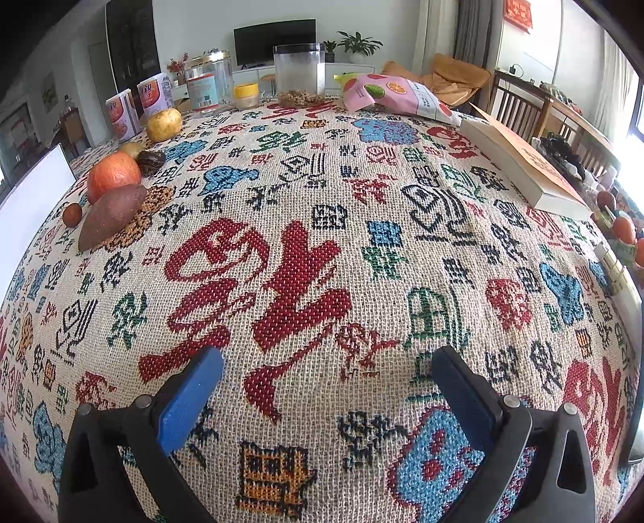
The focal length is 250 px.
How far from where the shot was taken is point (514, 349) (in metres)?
0.106

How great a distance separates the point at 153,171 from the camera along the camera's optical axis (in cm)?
22.5

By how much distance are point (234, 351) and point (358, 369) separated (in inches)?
2.36

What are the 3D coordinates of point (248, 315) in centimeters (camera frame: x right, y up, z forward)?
(-3.9, -2.0, 12.3)

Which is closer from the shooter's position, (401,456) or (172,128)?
(401,456)

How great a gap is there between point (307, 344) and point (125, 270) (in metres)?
0.148

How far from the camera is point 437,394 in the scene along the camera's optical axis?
0.098 meters

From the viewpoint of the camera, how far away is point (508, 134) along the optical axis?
0.232 metres

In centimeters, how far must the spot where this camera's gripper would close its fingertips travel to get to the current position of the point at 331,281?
3.5

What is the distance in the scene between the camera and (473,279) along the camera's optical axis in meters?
0.135

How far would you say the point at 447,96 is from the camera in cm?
115.5

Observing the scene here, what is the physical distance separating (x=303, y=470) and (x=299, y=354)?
5.4 centimetres

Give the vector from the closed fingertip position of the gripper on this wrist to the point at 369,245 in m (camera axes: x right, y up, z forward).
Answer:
(0.026, 0.056, 0.023)

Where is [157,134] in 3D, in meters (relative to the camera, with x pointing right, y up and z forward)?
(-0.263, 0.223, 0.273)

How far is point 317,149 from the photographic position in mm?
229

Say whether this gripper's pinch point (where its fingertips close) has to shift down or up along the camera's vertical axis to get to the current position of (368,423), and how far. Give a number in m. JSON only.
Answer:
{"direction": "down", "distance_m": 0.026}

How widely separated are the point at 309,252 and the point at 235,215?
0.064m

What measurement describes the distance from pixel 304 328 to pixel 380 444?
0.215 ft

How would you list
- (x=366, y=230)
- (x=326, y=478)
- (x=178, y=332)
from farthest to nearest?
(x=366, y=230) > (x=178, y=332) > (x=326, y=478)

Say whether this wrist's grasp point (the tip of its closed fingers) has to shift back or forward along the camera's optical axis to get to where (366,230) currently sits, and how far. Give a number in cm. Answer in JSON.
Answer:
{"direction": "forward", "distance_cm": 3.0}

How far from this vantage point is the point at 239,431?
0.291 ft

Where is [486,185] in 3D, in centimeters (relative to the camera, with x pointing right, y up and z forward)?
(16.5, 9.4, 20.3)

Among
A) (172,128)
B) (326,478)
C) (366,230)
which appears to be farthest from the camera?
(172,128)

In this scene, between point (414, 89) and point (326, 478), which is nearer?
point (326, 478)

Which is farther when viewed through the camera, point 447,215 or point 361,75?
point 361,75

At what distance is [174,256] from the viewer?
14.8 cm

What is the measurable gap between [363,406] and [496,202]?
21.5 cm
